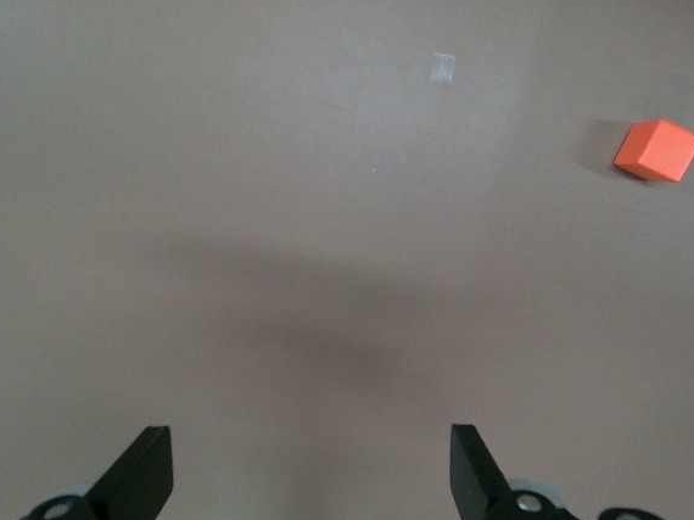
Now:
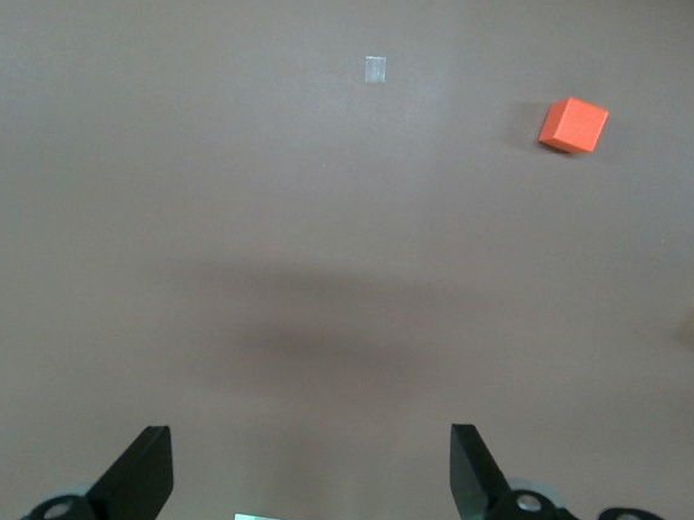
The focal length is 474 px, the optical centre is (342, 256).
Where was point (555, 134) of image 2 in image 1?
[640, 159]
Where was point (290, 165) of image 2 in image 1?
[336, 165]
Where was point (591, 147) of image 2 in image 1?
[678, 177]
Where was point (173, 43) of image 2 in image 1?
[219, 17]
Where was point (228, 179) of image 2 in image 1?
[266, 175]
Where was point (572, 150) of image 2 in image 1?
[653, 178]
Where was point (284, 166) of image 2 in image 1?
[329, 166]
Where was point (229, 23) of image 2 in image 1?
[284, 1]
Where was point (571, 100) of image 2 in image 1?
[662, 122]
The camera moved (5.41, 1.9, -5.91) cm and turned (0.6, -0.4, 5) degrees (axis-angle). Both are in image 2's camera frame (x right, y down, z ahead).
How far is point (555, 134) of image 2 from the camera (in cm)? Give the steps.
In image 1: (640, 159)
Lens distortion: small
Without the rotation = (640, 159) rotated by (-0.6, 0.4, -5) degrees = (635, 138)
Disparity in x = 635 - 555 = 80 px
Pixels from centre = 635 - 342 = 293 px
Depth = (focal length × move right - pixels from centre × move ahead) / disparity = (474 × 5.41 - 293 × (-5.91)) / 80 = (2564.34 - (-1731.63)) / 80 = 4295.97 / 80 = 53.7 cm
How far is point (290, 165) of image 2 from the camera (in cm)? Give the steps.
In image 1: (336, 165)
Lens distortion: small
Without the rotation = (336, 165) rotated by (-0.6, 0.4, -5) degrees = (332, 171)
Disparity in x = 332 - 290 = 42 px
Pixels from centre = 332 - 342 = -10 px
Depth = (focal length × move right - pixels from centre × move ahead) / disparity = (474 × 5.41 - (-10) × (-5.91)) / 42 = (2564.34 - 59.1) / 42 = 2505.24 / 42 = 59.6 cm
